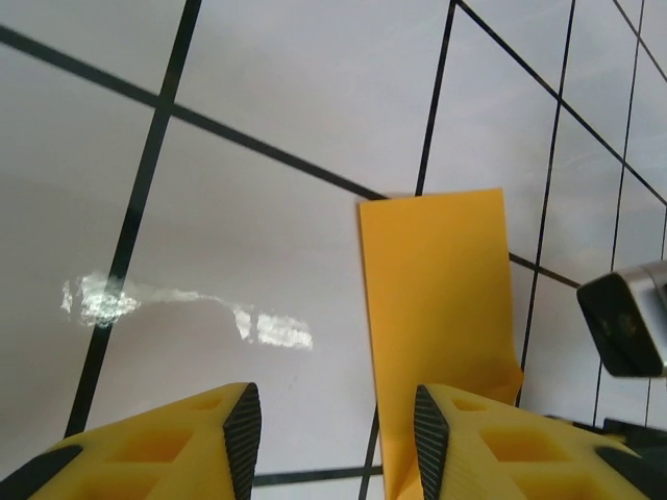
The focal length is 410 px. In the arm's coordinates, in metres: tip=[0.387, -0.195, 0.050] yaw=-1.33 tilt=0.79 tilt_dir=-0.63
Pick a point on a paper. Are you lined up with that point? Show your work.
Paper: pixel (438, 281)
Spot straight below the gripper: (255, 365)
Error right in the picture ≈ 0.085 m
Error up in the picture ≈ 0.022 m
Picture right, in the arm's axes = (cos(yaw), sin(yaw)) = (cos(-1.33), sin(-1.33)) = (0.238, -0.971)
Picture up, in the arm's axes = (-sin(yaw), cos(yaw)) = (0.971, 0.238)
Move = error right × picture right + error up × picture up = 0.085 × (0.238, -0.971) + 0.022 × (0.971, 0.238) = (0.042, -0.077) m
New position = tip + move = (0.387, -0.195) + (0.042, -0.077) = (0.429, -0.272) m
Distance to move = √(0.042² + (-0.077)²) = 0.088 m
Lined up (within 0.02 m)? 0.088 ≥ 0.02, so no
